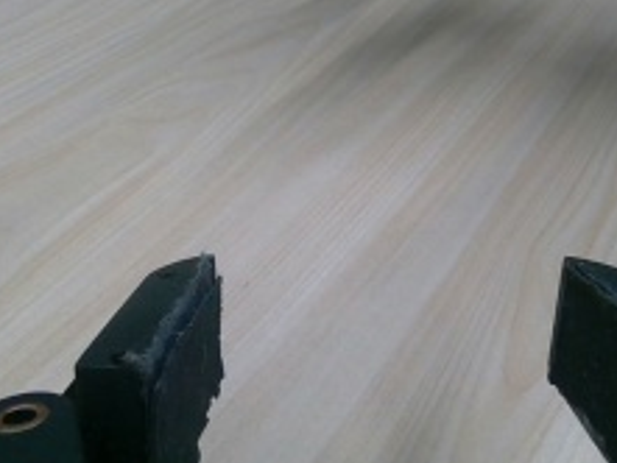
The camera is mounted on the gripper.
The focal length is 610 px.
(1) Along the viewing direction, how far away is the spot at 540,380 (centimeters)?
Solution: 17.9 centimetres
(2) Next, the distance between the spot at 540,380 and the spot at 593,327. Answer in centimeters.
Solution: 10.1 centimetres
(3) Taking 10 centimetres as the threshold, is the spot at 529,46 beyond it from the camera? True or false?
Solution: True
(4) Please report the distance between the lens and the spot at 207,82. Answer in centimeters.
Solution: 27.7 centimetres
